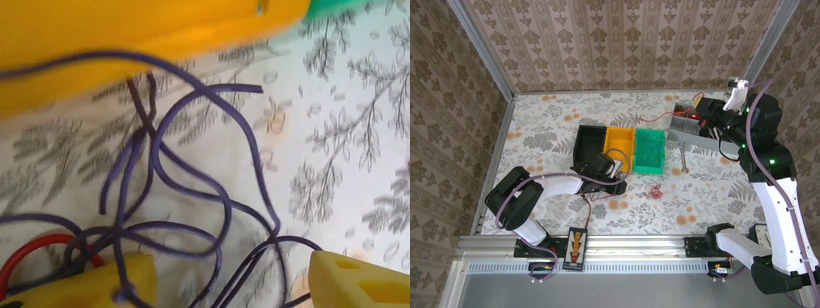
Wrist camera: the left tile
Query: Relative to the gripper's current aim, how far over and up or down is the yellow bin near (132, 25) (centimetres)? Answer in JSON. Use signs: + is right and up.
Result: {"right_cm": -2.1, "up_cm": 7.1}
